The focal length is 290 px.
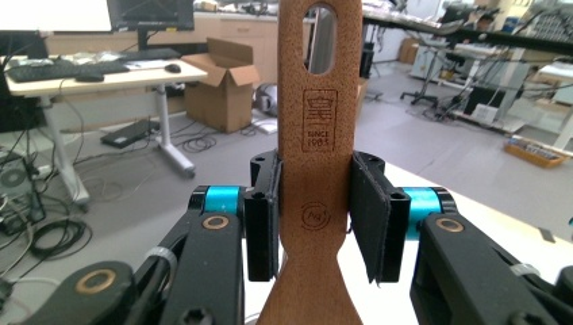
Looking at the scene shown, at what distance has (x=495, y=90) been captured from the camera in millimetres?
3140

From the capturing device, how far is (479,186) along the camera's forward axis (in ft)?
6.84

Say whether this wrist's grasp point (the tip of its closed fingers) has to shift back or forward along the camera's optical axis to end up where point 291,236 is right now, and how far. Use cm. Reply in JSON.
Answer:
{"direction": "back", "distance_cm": 2.0}

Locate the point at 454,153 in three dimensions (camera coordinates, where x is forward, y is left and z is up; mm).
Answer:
(2534, -1476, 69)

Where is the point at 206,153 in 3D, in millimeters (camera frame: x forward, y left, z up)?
(2074, 561, 56)

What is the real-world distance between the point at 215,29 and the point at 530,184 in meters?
2.84

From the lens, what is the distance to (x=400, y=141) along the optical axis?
2654 mm

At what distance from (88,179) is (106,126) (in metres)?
0.74

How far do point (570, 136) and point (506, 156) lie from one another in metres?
0.75

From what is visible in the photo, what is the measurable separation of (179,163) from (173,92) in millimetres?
1004

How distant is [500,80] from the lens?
10.609 feet

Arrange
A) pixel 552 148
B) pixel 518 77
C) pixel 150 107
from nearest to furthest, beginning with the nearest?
pixel 150 107 → pixel 552 148 → pixel 518 77

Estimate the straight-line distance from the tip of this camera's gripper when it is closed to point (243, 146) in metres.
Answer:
2.15

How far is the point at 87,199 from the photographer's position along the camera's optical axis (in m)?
1.43

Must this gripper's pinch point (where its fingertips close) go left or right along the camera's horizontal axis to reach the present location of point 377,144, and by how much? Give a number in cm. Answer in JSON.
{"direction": "right", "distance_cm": 79.3}

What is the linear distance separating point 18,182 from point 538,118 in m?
4.84

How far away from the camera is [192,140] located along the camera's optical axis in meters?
2.23

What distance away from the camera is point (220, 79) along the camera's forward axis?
6.929 feet

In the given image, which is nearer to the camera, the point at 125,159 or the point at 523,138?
the point at 125,159

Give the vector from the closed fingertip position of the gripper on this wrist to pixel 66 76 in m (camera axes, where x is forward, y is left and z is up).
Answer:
(1.106, 0.928, 0.364)

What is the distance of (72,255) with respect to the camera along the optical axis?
3.978 ft

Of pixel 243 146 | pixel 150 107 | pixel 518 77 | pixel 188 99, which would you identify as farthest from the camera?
pixel 518 77

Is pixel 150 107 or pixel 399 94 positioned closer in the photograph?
pixel 150 107

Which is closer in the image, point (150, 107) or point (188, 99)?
point (150, 107)

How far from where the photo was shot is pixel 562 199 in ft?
6.64

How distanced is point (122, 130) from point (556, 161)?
11.539 feet

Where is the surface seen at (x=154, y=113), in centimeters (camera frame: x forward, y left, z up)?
(187.6, 84.0, 31.2)
